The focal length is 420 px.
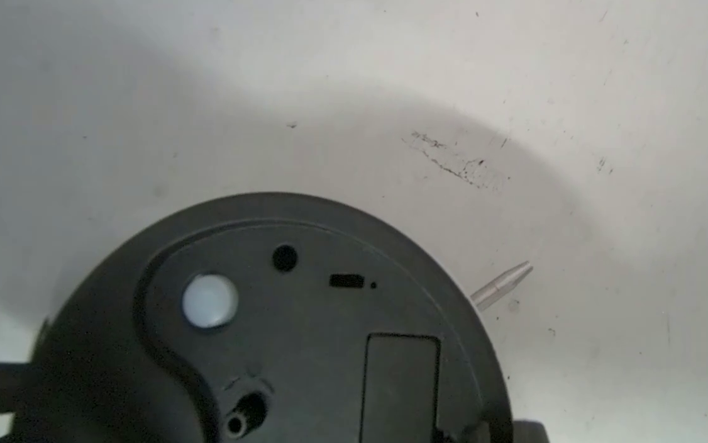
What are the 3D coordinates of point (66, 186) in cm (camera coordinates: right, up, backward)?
(-9.6, 1.3, -17.7)

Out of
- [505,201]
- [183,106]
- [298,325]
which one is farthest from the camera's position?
[183,106]

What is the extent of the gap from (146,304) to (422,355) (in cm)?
7.4

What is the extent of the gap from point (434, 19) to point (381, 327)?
0.332 feet

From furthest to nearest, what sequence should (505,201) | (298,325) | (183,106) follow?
1. (183,106)
2. (505,201)
3. (298,325)

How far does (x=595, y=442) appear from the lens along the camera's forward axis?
0.415 feet

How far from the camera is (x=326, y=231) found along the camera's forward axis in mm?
114

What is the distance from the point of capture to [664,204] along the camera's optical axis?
121 mm

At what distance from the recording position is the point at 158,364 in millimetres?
124

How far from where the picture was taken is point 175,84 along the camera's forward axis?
0.551ft

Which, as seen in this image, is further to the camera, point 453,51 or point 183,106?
point 183,106

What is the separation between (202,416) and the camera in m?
0.118

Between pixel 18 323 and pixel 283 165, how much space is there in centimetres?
10.2

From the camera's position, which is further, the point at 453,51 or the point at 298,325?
the point at 453,51

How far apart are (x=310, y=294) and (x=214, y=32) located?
4.09 inches

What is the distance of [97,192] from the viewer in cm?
17.3

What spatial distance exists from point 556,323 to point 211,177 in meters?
0.127

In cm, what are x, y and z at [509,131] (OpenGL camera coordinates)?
(5.4, 2.9, -13.6)

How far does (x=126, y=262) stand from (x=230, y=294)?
0.030m

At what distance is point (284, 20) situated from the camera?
0.159 meters

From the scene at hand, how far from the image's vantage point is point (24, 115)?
18.3 cm

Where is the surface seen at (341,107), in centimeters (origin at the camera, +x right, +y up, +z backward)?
(-0.3, 3.7, -15.2)

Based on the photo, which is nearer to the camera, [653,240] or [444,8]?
[653,240]
